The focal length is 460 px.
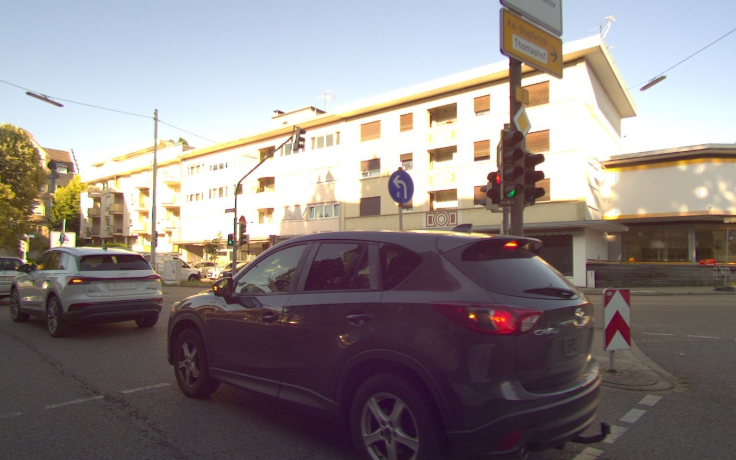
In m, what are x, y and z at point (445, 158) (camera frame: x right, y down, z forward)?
(5.34, -4.74, 32.31)

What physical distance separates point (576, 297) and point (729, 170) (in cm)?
3000

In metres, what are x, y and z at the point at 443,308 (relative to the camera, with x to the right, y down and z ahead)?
(0.71, 0.72, 4.38)

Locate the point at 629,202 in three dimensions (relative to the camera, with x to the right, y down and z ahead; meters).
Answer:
(15.33, -1.53, 28.05)

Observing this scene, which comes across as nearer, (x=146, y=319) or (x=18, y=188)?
(x=146, y=319)

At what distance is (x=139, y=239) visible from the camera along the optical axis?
5353 centimetres

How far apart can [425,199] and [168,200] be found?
3099cm

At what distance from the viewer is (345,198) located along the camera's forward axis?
1400 inches

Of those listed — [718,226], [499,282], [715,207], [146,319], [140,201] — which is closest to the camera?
[499,282]

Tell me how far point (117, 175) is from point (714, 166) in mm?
60567

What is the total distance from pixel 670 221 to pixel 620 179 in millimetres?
3521

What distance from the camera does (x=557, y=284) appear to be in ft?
9.51

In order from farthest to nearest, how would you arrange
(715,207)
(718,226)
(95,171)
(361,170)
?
1. (95,171)
2. (361,170)
3. (718,226)
4. (715,207)

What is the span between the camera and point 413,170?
115ft

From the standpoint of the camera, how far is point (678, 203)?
88.1ft

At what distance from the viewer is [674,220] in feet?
87.7

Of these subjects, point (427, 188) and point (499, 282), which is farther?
point (427, 188)

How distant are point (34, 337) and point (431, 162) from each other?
27.3 m

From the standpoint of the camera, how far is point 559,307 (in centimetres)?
269

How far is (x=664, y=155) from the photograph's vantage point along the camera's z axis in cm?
2683

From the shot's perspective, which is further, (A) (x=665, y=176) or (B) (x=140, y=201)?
(B) (x=140, y=201)

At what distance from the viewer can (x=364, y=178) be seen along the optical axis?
34761 mm

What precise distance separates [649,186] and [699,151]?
9.54ft
